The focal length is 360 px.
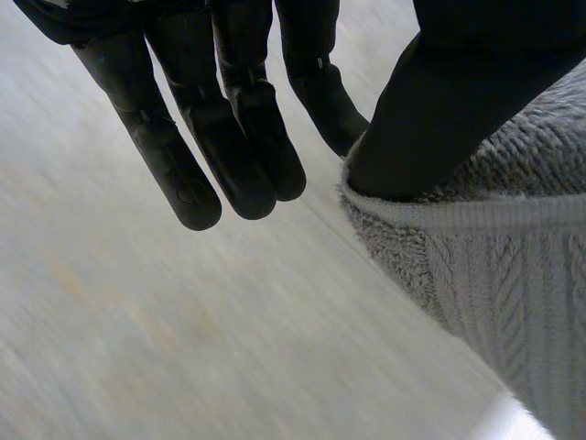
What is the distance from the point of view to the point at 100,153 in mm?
580

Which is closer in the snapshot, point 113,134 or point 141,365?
point 141,365

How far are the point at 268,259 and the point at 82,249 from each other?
0.281 m

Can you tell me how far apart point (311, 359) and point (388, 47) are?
57.7 centimetres

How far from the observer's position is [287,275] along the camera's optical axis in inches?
21.80

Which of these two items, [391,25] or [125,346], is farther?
[391,25]

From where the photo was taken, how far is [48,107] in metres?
0.593

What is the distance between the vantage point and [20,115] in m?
0.586

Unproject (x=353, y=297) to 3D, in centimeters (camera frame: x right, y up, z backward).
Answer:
(9.2, -11.4, -55.3)

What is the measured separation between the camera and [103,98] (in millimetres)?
605

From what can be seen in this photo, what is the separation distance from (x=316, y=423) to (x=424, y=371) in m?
0.177

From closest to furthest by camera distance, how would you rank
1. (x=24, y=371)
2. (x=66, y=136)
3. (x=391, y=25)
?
(x=24, y=371) < (x=66, y=136) < (x=391, y=25)

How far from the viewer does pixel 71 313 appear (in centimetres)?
51.6

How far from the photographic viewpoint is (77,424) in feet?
1.579

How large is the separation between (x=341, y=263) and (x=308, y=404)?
210mm

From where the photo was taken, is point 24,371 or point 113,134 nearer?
point 24,371

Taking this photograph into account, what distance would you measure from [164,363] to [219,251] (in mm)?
177

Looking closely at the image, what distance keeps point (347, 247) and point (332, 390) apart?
0.692 feet

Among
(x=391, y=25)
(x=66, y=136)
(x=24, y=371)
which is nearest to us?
(x=24, y=371)

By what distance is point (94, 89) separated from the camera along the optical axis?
60.9 centimetres

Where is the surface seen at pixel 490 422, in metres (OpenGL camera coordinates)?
(0.288, -0.292, -0.523)

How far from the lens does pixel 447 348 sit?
0.545 metres

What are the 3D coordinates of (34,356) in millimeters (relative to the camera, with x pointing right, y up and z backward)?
(-363, -186, -498)
